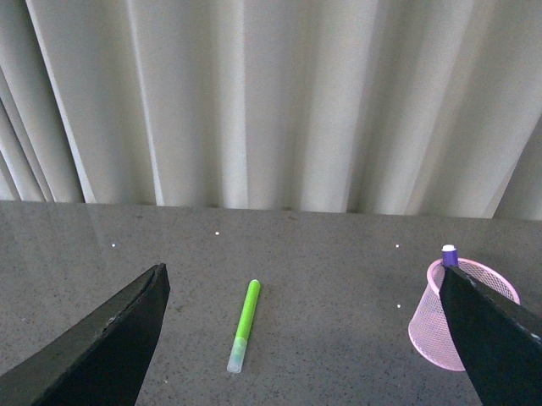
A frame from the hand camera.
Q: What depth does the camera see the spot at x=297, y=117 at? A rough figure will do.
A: approx. 58 cm
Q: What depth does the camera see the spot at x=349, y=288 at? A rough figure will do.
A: approx. 49 cm
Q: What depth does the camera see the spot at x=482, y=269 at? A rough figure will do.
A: approx. 39 cm
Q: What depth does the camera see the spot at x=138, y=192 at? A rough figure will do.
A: approx. 69 cm
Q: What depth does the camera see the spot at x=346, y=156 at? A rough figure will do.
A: approx. 59 cm
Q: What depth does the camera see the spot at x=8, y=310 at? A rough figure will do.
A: approx. 42 cm
